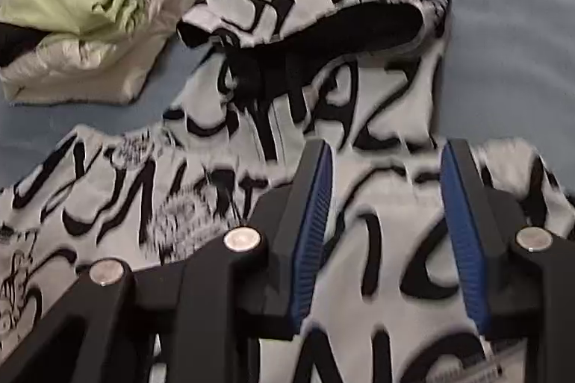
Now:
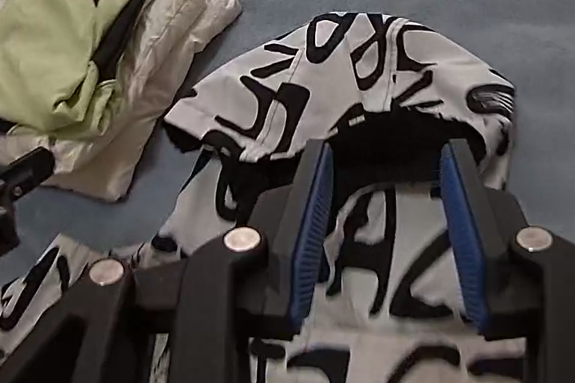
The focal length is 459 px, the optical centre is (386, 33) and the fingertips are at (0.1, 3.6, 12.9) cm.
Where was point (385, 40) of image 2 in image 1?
out of view
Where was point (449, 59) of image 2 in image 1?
out of view
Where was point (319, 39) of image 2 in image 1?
out of view
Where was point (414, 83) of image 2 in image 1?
out of view
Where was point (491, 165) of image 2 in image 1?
[428, 41]
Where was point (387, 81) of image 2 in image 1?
out of view
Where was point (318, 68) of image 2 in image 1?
out of view
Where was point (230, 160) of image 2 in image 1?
[232, 48]
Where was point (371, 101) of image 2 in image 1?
[341, 7]
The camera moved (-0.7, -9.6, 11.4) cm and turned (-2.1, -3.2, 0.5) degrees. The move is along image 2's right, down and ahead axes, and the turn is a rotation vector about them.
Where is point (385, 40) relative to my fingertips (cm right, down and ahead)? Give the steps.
Match in image 1: out of view, so can't triangulate
Estimated depth ~ 39.6 cm
Right of the camera = (x - centre x) * depth / focal length = (385 - 386) * 39.6 / 459 = -0.1 cm
Down from the camera = (y - centre y) * depth / focal length = (40 - 33) * 39.6 / 459 = 0.6 cm
From the fingertips = (right, down, depth) - fingertips = (-0.1, 0.6, 39.6) - (0.1, 3.6, 12.9) = (-0.2, -3.0, 26.7) cm
Between the fingers? no
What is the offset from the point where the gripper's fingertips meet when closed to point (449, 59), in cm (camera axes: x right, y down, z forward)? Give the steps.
Match in image 1: out of view, so can't triangulate
Estimated depth ~ 36.8 cm
Right of the camera = (x - centre x) * depth / focal length = (449 - 386) * 36.8 / 459 = 5.1 cm
Down from the camera = (y - centre y) * depth / focal length = (59 - 33) * 36.8 / 459 = 2.1 cm
From the fingertips = (right, down, depth) - fingertips = (5.1, 2.1, 36.8) - (0.1, 3.6, 12.9) = (5.0, -1.5, 23.9) cm
Between the fingers? no
